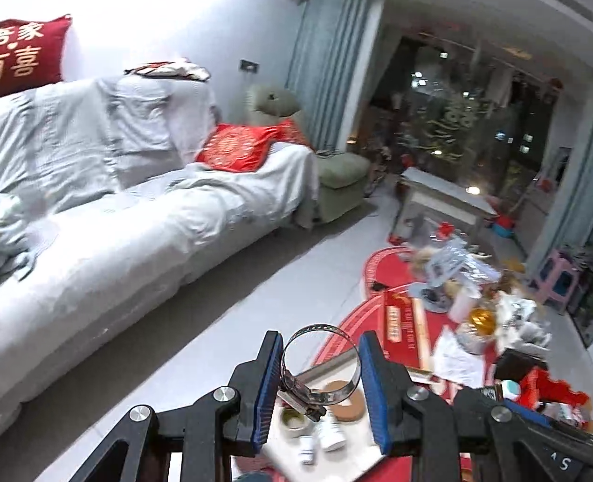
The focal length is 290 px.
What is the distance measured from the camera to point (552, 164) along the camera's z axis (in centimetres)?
261.3

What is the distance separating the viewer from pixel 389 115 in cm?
369.2

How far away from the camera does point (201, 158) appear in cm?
150.6

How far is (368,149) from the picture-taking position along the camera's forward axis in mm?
3370

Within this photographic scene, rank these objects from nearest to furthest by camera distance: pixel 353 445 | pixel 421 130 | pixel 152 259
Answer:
pixel 353 445, pixel 152 259, pixel 421 130

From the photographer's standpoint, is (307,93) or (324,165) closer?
(324,165)

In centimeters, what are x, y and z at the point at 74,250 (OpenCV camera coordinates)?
(-64.3, 0.8, 64.4)

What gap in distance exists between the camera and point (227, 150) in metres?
1.500

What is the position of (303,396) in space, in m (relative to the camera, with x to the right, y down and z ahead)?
(0.002, 0.066, 0.110)

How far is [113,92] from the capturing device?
1033mm

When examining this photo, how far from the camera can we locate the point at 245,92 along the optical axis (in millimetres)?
2178

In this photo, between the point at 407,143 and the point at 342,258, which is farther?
the point at 407,143

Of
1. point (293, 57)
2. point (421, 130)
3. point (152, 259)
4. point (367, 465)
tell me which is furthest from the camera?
point (421, 130)

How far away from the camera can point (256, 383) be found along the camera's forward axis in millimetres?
80

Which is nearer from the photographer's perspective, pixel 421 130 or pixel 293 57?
pixel 293 57

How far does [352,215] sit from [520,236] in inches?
97.80

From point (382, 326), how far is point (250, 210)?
0.817 m

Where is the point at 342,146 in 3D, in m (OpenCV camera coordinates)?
(0.440, -0.941, 2.715)

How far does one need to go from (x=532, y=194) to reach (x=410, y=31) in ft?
9.148

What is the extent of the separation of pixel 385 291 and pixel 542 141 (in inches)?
157.75

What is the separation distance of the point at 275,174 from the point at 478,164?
3.337 metres

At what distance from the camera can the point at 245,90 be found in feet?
7.191

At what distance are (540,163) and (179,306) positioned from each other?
444.9 cm
